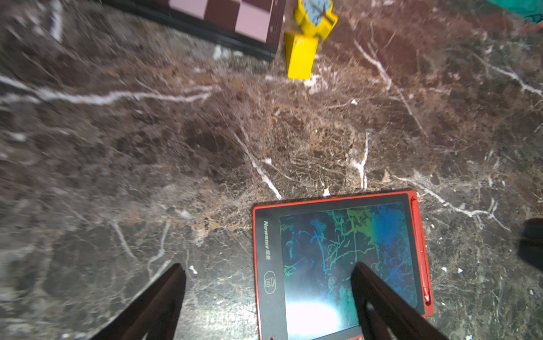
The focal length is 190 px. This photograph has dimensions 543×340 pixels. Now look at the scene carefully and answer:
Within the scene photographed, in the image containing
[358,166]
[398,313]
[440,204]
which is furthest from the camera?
[440,204]

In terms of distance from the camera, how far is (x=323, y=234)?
0.699 ft

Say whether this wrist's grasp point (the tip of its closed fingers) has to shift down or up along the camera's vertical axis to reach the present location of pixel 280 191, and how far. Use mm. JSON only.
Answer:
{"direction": "up", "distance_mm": 24}

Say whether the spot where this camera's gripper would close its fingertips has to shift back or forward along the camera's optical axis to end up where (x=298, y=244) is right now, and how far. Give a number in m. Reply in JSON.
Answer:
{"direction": "forward", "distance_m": 0.109}

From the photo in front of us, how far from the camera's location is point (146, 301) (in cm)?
6.9

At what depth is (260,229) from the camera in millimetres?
197

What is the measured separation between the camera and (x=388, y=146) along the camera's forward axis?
258 millimetres

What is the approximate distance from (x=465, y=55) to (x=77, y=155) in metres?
0.558

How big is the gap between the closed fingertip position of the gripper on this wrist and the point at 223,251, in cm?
10.9

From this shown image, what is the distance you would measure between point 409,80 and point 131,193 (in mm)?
384

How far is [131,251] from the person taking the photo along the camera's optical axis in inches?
6.75

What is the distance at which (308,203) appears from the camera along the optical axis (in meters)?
0.213

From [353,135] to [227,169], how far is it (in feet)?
0.542

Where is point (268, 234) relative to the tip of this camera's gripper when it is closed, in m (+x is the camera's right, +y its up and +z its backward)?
(0.000, -0.016, -0.103)

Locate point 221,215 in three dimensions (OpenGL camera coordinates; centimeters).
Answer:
(-4.7, -4.7, -19.4)

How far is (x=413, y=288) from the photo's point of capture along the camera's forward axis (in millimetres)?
232

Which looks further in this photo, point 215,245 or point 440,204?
point 440,204

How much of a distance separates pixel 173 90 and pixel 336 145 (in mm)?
195

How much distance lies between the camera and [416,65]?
29.2 cm

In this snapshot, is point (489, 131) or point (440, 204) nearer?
point (440, 204)

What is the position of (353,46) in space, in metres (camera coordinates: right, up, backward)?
(0.119, 0.156, -0.265)

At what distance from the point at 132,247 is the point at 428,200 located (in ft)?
1.177

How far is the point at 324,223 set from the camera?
0.704ft

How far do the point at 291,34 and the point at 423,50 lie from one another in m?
0.235

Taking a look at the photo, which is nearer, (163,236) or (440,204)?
(163,236)

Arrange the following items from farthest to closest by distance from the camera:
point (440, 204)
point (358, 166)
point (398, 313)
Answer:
point (440, 204) → point (358, 166) → point (398, 313)

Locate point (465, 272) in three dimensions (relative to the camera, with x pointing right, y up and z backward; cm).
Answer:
(27.4, -13.9, -26.4)
